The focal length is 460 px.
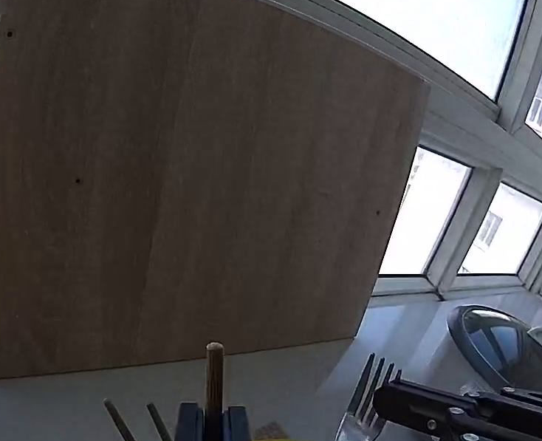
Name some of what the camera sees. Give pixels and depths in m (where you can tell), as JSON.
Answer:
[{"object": "wooden stick", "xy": [213, 375]}, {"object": "fork", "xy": [347, 435], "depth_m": 0.220}]

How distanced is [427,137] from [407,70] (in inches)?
7.72

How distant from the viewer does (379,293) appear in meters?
0.901

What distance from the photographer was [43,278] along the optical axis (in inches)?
14.95

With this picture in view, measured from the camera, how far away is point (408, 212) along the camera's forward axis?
923 millimetres

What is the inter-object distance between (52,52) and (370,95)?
379 mm

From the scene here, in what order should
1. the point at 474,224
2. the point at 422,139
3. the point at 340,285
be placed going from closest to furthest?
the point at 340,285 → the point at 422,139 → the point at 474,224

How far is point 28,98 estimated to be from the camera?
32.8 cm

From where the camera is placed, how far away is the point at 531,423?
17.6cm

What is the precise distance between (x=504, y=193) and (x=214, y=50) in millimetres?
1036

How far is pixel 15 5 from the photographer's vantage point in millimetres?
299

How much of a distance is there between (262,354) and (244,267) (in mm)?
136

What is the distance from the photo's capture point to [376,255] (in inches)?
26.46

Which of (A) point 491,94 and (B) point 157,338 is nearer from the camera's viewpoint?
(B) point 157,338

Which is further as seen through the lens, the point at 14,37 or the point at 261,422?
the point at 261,422

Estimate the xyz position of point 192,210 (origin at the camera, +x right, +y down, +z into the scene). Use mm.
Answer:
(-79, -11, 458)

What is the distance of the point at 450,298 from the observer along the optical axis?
106.4 cm

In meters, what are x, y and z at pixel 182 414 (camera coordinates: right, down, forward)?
(-0.021, 0.048, 0.104)
